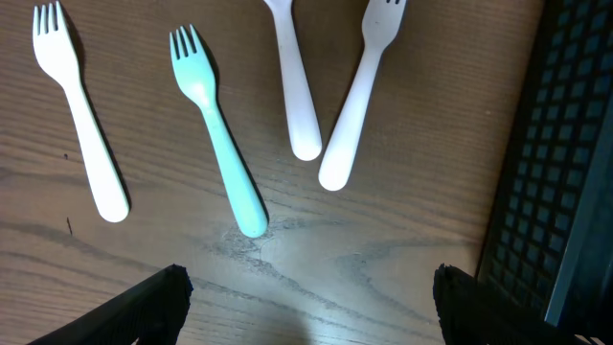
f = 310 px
> In a Ken Burns effect going from the white handle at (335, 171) to the white fork at (54, 51), does the view drift right or left?
Options: right | left
left
> Sliding the teal fork at (194, 75) straight sideways out of the frame, which way is the longer trip, left or right?
Options: left | right
right
> Starting from the middle of the photo, should the arm slide right or left to avoid the teal fork at (194, 75)?
Options: right | left
right
